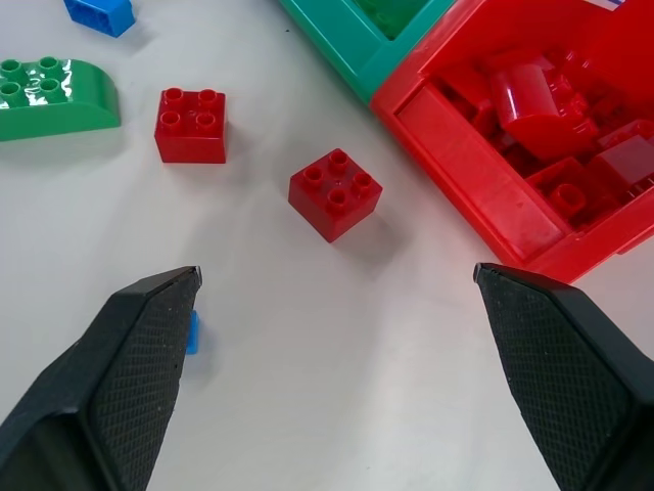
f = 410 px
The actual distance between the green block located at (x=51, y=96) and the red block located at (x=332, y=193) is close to 140 millimeters.
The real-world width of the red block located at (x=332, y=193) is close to 36 millimeters.
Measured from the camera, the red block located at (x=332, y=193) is 182 millimeters away.
